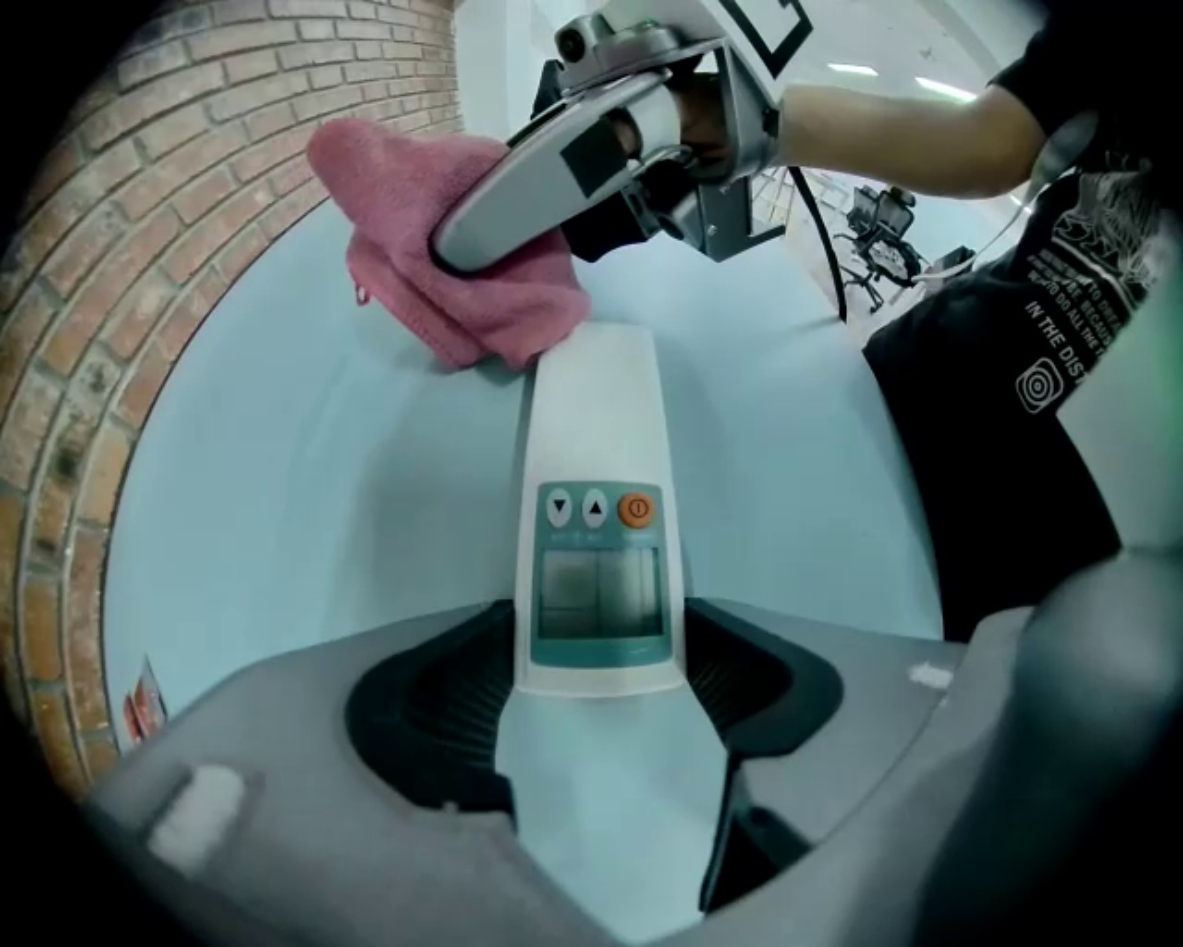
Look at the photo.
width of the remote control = 6 centimeters
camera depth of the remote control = 11 centimeters
